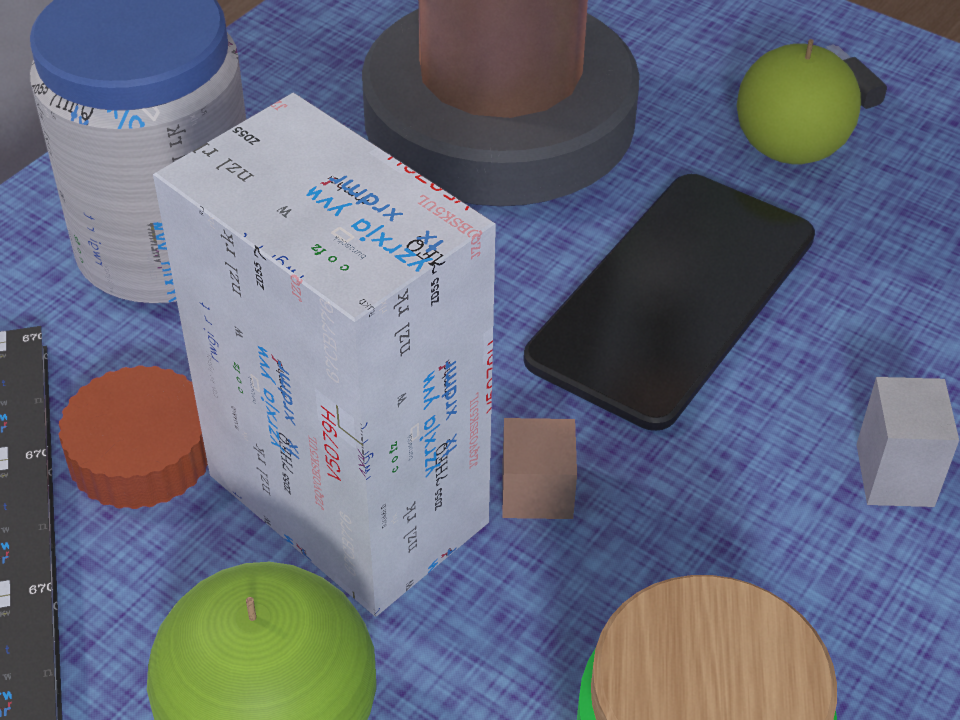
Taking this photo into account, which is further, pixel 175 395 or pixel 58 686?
pixel 175 395

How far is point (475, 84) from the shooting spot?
73.7cm

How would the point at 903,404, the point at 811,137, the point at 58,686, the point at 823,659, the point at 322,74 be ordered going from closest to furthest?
the point at 823,659 → the point at 58,686 → the point at 903,404 → the point at 811,137 → the point at 322,74

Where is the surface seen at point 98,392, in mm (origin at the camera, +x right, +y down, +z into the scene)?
(-160, 14, 645)

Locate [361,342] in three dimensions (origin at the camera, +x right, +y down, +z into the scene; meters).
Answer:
(-0.037, -0.005, 0.484)

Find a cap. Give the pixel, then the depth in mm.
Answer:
(134,437), 629 mm

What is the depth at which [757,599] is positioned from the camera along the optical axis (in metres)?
0.467

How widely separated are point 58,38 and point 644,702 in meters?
0.374

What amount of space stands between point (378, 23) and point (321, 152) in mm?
353

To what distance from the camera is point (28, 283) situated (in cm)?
71.8

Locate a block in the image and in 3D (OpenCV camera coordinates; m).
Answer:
(906, 441), at (0.167, 0.032, 0.604)

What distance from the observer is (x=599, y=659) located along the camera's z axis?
0.453 metres

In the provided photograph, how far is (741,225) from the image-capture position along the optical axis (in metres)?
0.738

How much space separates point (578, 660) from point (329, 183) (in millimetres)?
204

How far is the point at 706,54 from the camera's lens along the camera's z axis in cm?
84.5

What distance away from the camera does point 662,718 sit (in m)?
0.439

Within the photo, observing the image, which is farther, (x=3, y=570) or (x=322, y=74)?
(x=322, y=74)

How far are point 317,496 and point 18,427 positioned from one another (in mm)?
151

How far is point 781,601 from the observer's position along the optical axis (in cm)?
46.6
